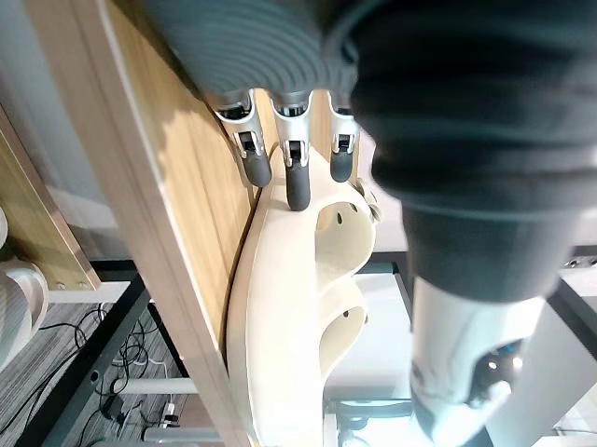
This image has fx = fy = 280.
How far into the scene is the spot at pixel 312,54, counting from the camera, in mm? Around 61 millimeters.
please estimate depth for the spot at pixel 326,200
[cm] The camera is 14.9 centimeters from the spot at pixel 326,200.
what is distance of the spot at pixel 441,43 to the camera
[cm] Somewhere near 4.4 centimeters.
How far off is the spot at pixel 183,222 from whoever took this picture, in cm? Its depth is about 7.6 centimeters.
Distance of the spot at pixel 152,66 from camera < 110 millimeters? yes
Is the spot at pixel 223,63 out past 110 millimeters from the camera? no
